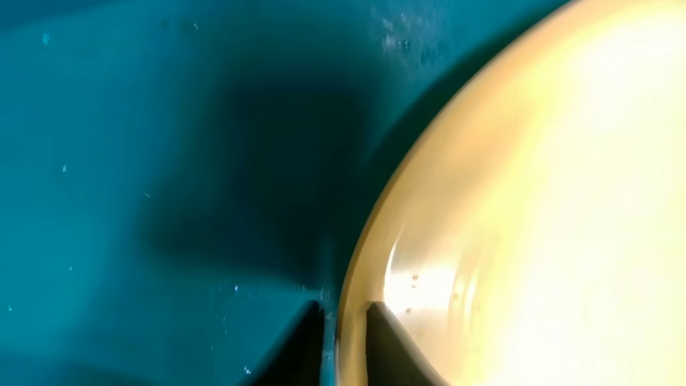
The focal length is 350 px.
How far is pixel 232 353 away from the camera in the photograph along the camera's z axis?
11.4 cm

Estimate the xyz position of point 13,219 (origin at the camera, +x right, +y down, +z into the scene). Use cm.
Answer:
(-9.3, 0.7, 9.7)

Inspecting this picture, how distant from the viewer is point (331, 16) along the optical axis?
3.33 inches

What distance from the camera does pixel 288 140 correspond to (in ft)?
0.31

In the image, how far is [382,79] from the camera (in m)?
0.09

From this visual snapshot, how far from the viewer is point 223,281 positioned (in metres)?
0.11

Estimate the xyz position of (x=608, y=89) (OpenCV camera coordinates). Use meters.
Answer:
(0.071, -0.028, 0.093)

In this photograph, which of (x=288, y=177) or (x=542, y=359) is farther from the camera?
(x=542, y=359)

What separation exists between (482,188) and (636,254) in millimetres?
60

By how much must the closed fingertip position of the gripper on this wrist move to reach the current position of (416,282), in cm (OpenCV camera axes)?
(2.2, -0.7, 0.9)

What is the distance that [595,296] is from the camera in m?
0.11

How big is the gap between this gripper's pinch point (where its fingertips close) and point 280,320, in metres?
0.03

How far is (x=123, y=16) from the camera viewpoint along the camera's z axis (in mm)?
82

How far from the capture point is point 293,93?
0.295 feet

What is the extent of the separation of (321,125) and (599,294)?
106 millimetres

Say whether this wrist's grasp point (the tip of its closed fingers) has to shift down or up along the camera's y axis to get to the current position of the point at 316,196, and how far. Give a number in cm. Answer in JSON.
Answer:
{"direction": "up", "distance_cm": 3.3}

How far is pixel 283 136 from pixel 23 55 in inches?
2.58

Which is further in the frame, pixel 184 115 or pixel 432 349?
pixel 432 349

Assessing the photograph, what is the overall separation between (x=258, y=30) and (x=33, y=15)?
0.05 m

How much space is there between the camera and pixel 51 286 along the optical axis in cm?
10.4

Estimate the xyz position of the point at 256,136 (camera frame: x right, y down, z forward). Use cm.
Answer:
(-2.3, -1.5, 9.3)

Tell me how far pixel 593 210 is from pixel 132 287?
5.56 inches

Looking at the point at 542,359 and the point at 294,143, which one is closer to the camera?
the point at 294,143

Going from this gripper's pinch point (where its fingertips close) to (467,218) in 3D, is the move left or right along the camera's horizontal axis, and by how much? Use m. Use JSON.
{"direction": "right", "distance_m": 0.036}

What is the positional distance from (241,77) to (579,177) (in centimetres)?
9.8
